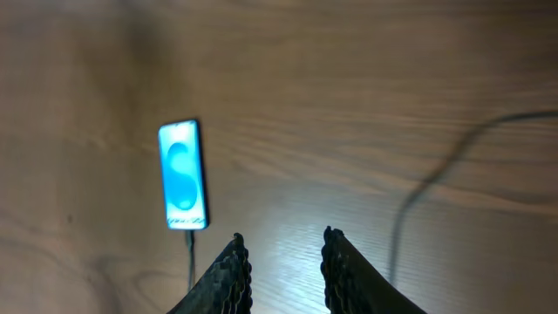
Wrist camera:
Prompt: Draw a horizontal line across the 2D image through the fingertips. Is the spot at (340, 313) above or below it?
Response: Below

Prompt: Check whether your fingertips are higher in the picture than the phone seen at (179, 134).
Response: No

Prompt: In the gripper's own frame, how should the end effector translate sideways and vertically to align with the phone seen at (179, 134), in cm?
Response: Left by 14.4 cm; down by 7.3 cm

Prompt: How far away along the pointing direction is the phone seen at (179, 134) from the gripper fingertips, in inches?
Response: 12.4 in

